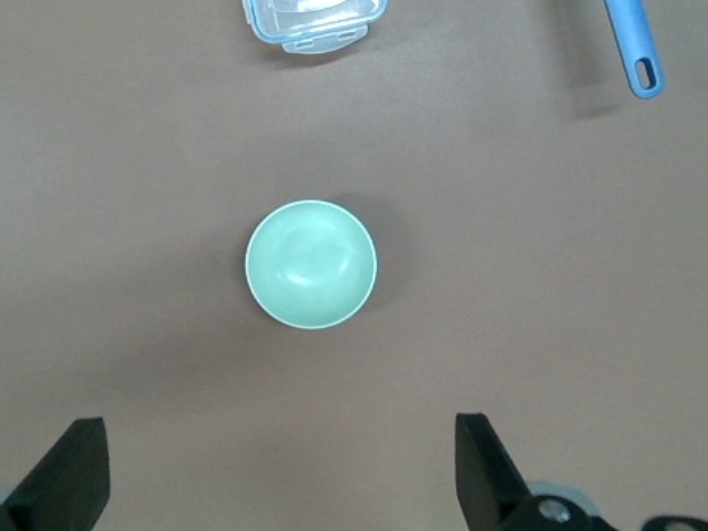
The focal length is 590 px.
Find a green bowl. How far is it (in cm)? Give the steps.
Position in the image: (312, 266)
Endpoints: (246, 264), (376, 264)
Apparent span = 376 - 246 = 130 px
True span: about 13.5 cm
Distance = focal length * true span / apparent span = 590 * 13.5 / 130 = 61.3 cm
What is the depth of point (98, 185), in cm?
64.7
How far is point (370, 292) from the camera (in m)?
0.614
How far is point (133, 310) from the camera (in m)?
0.662
